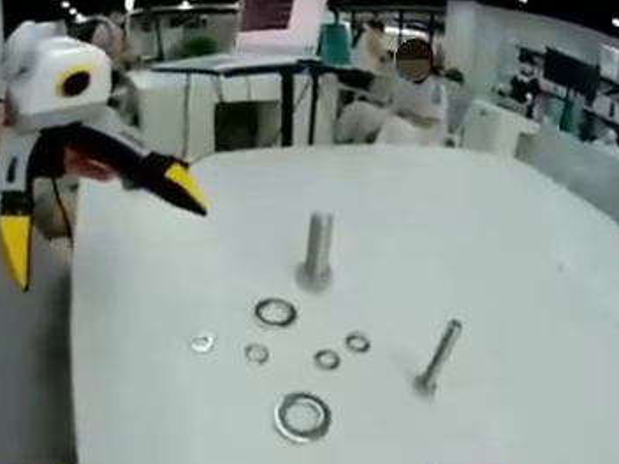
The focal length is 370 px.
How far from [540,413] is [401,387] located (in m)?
0.12

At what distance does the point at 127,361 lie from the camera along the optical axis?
0.23 metres

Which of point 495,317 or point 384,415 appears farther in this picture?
point 495,317

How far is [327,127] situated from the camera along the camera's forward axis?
2.47m

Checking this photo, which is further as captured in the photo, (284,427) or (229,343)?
(229,343)

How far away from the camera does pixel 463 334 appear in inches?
11.70

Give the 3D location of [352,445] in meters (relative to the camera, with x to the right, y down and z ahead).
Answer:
(0.030, 0.123, 0.195)

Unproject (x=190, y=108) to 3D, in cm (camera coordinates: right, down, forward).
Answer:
(-63.4, -73.6, 199.4)

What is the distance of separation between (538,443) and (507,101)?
14.862 feet

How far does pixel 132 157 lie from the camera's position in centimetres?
27.9

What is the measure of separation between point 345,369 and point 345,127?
2344 millimetres

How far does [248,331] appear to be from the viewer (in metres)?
0.27

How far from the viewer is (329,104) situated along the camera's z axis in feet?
7.87

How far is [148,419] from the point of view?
18.9cm

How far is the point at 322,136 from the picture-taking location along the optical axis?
247.1 cm

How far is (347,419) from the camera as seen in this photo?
211 millimetres

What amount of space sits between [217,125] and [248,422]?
212.5 cm

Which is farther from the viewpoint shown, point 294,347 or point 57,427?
point 294,347

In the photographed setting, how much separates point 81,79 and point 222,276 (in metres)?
0.21

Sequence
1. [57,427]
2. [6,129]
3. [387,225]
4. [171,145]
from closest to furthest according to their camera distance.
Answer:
1. [57,427]
2. [6,129]
3. [387,225]
4. [171,145]

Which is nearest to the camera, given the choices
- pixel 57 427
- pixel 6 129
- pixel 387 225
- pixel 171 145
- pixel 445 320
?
pixel 57 427

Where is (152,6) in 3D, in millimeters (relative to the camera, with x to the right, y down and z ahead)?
(-1591, -2768, 3531)

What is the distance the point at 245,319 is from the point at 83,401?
0.14 m
